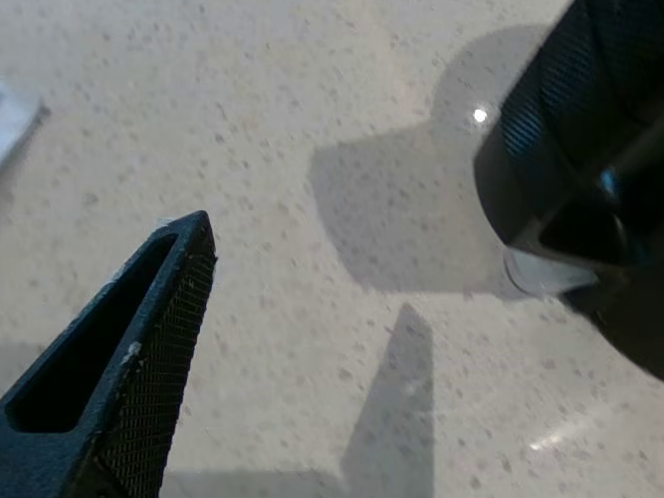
Less than 0.2 m from the camera: is that where point 287,14 is? -> No.
quick check: point 548,392 or point 435,54 closer to cam? -> Point 548,392.
Tell me the distance from the viewpoint to point 48,8. -> 0.273 m.
What's the z-distance of point 437,21 from the camera? -> 0.292 m.
Which is further off, point 321,481 or point 638,11? -> Point 321,481.
Point 287,14 and point 435,54: distance? -> 0.067 m.
So how far is point 48,8 from point 638,11? -> 0.242 m.
